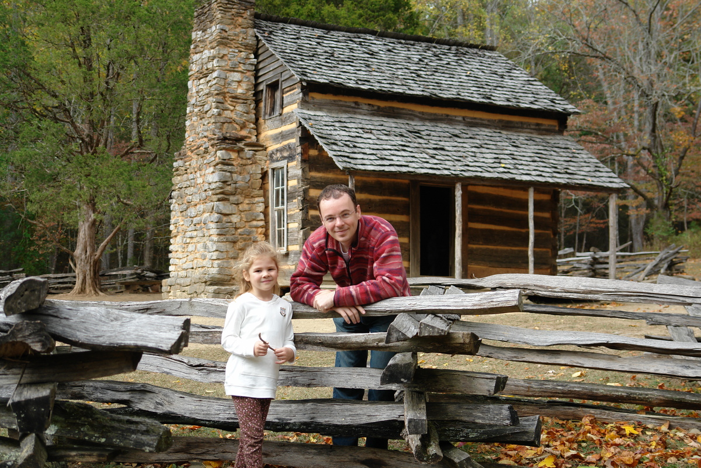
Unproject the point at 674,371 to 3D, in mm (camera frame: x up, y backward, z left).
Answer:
(-1061, -4871, -2497)

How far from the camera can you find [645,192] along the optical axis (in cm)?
2722

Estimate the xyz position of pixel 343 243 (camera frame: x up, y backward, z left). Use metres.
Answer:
(-0.06, -4.07, 0.05)

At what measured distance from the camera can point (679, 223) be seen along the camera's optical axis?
34000 mm

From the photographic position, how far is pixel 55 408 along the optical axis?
12.1 ft

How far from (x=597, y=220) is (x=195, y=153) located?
21.0 metres

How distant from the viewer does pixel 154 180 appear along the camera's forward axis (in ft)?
59.8

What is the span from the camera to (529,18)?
30781mm

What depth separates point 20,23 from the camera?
63.9 ft

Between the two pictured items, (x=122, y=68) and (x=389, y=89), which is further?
(x=122, y=68)

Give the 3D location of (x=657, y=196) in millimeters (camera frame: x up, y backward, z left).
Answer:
(1494, -25047, -12169)

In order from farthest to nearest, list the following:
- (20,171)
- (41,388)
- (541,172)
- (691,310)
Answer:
(20,171) → (541,172) → (691,310) → (41,388)

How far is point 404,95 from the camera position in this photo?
13336 millimetres

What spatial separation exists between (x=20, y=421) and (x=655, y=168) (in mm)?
24523

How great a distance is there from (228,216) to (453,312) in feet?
35.8

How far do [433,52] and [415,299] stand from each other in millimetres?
13778

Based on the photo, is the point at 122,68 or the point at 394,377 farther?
the point at 122,68

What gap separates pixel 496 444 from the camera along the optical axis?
5.07 meters

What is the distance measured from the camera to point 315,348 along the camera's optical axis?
4328mm

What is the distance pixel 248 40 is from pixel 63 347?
11318 millimetres

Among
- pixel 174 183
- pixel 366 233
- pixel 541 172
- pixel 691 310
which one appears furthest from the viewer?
pixel 174 183

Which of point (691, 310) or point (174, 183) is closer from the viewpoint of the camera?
point (691, 310)

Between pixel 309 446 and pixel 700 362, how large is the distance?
309cm
